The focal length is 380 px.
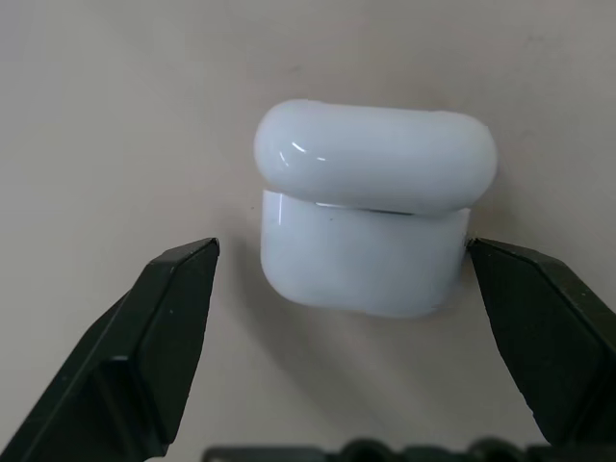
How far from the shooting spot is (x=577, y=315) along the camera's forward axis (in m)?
0.06

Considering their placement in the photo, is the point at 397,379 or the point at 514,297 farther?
the point at 397,379

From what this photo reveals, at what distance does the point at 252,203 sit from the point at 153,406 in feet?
0.19

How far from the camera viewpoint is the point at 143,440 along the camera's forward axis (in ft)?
0.21

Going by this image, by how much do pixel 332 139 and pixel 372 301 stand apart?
0.126 feet

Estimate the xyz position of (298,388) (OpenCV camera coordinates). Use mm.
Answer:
(-2, 45, 110)

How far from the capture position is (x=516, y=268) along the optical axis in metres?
0.08

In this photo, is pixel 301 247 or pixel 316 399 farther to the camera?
pixel 316 399

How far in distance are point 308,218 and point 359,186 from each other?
1.6cm

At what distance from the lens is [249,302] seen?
4.25 inches

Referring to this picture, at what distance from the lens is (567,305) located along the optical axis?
6.5 centimetres

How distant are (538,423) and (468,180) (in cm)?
4.9

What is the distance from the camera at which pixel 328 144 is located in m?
0.07

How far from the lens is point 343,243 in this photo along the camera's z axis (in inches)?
3.33

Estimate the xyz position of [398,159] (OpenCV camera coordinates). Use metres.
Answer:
(0.017, -0.014, 0.070)

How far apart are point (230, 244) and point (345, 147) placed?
0.167 feet

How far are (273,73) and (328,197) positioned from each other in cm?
4.5

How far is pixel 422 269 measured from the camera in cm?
8.5

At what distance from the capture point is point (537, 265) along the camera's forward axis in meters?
0.07

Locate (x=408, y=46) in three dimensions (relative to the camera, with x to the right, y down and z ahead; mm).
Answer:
(26, -47, 95)
